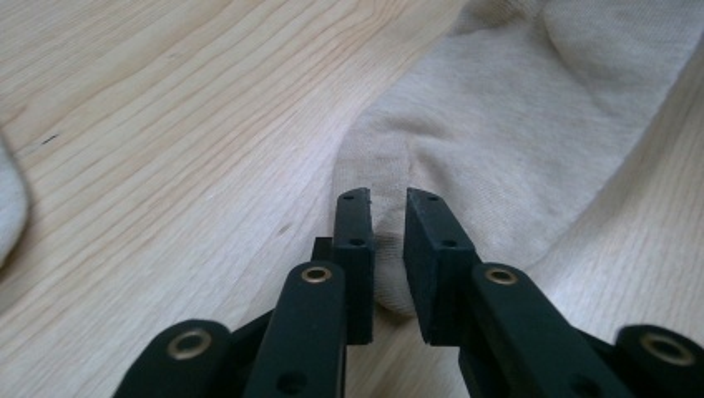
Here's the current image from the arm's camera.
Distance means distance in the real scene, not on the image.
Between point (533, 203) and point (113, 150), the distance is 5.6 inches.
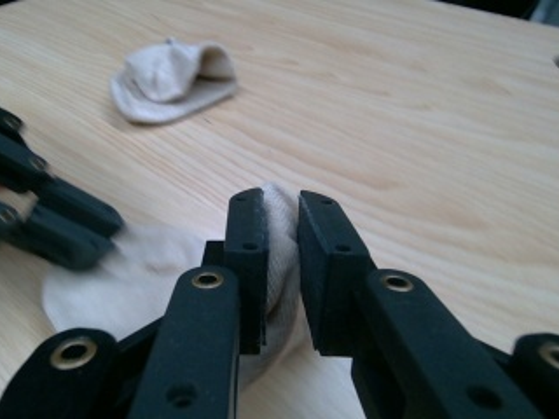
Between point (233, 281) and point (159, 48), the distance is 10.2 inches.
